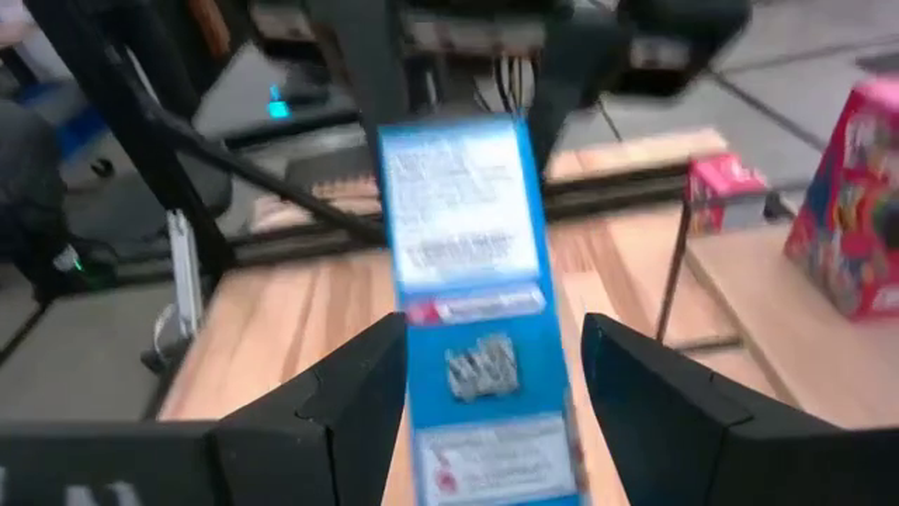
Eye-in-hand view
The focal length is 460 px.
Relative to the camera, the box at x=840, y=246 sits at a depth of 27.5 centimetres.
The side-to-side move that centers the gripper on the box at x=840, y=246 is 22.4 centimetres right.
